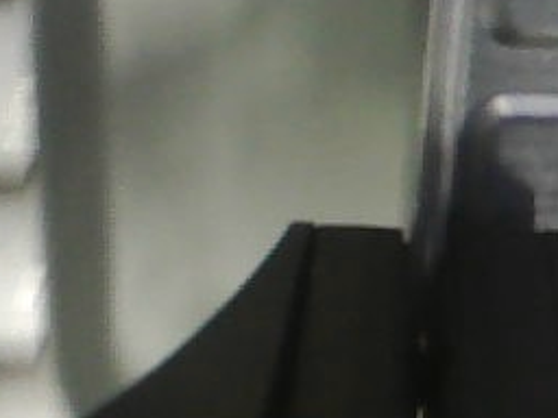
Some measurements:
pixel (x=149, y=281) depth	23 centimetres
depth to pixel (x=245, y=14)	22 centimetres
depth of pixel (x=240, y=349)	9 centimetres
pixel (x=384, y=334) depth (from camera)	10 centimetres
pixel (x=44, y=1) distance from lens	22 centimetres
camera range to pixel (x=75, y=223)	23 centimetres
